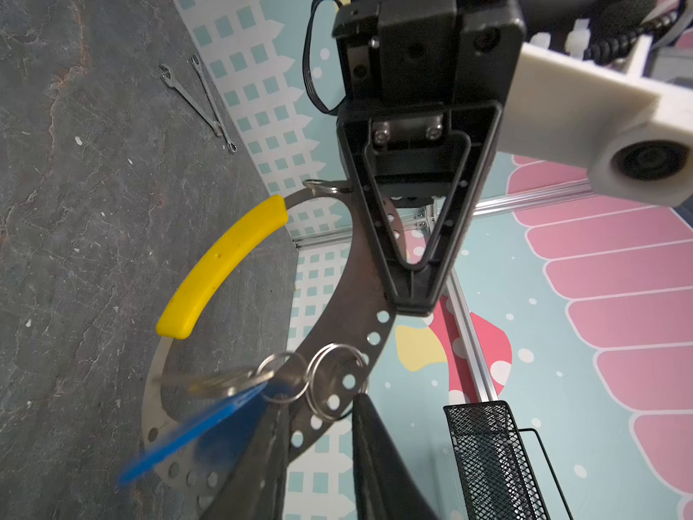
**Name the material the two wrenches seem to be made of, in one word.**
Metal

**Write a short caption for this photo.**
Robot grippers near a keyring with keys

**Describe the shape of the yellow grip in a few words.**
A thick, gently curved bar

**What distance is the yellow segment seen at (x=221, y=265) from the camera at? Roughly is fine.**
5 in

